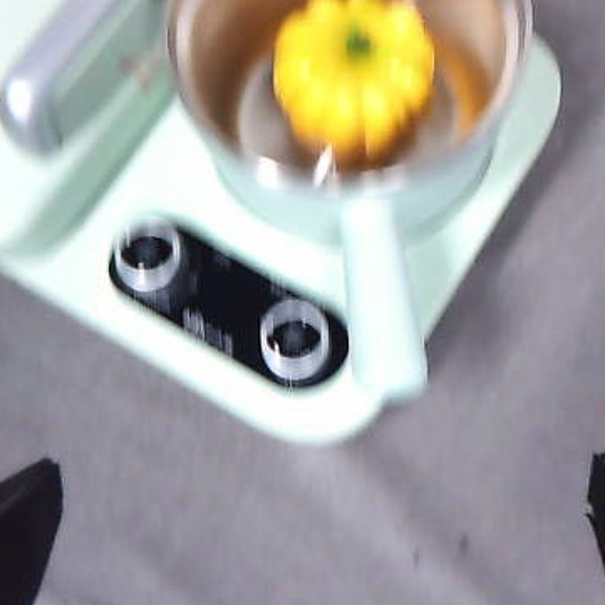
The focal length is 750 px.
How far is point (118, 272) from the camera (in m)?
0.384
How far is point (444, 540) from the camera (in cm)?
39.8
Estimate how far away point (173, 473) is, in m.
0.413
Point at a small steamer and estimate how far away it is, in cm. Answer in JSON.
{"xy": [354, 67], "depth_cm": 35.2}
